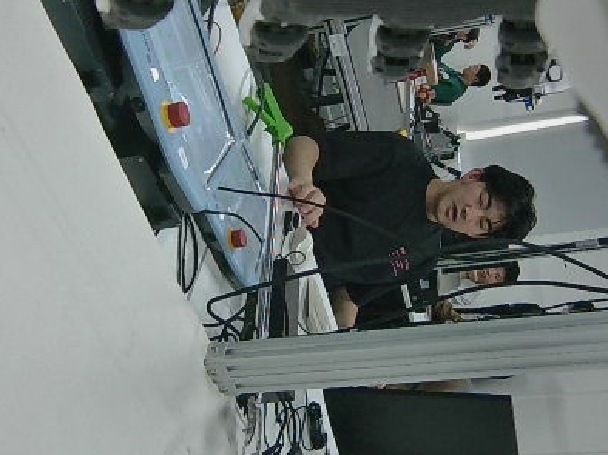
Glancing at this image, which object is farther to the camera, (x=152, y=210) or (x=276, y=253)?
(x=276, y=253)

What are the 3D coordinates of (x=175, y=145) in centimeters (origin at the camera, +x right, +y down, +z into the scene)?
(-14.3, -9.1, 79.5)

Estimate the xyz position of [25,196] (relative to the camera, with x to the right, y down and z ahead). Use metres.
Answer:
(-0.221, -0.025, 0.575)

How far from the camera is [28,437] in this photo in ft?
1.817

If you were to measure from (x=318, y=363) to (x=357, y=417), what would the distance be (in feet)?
1.627

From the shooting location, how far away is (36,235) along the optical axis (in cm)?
58.3

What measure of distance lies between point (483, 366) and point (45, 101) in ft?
1.676

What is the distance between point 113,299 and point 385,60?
1.823 feet

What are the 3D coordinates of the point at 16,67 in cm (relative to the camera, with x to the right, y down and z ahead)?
(-23.2, -13.0, 57.9)

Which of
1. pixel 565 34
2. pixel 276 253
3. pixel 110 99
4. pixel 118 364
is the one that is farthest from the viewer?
pixel 276 253

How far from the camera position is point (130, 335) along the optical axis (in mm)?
705

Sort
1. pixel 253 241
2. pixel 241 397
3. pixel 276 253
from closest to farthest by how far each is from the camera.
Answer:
pixel 241 397 < pixel 253 241 < pixel 276 253

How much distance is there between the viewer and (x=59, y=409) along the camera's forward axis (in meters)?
0.591

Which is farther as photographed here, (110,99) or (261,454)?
(261,454)

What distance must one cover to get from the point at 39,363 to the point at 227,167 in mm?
460

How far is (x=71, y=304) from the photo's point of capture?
2.033ft

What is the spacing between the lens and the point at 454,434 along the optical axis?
123.1 centimetres

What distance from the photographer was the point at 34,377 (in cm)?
56.5

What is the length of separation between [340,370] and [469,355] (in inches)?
5.90

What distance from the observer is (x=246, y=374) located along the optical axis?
85.7 centimetres

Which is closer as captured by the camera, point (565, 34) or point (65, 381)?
point (565, 34)

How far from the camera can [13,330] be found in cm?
54.7

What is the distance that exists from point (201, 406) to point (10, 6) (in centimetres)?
47.9
